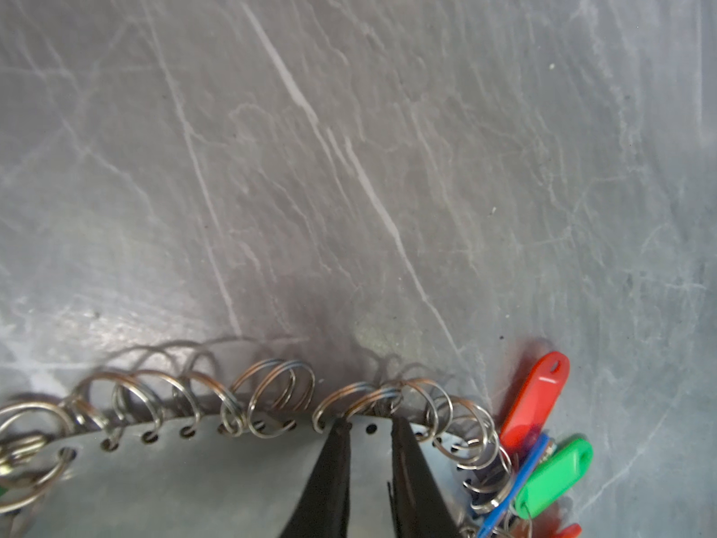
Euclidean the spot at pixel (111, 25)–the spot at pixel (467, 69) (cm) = 9.9
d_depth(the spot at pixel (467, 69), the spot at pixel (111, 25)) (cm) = 2.3
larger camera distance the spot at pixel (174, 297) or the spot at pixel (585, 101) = spot at pixel (585, 101)
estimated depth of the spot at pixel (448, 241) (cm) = 10.7
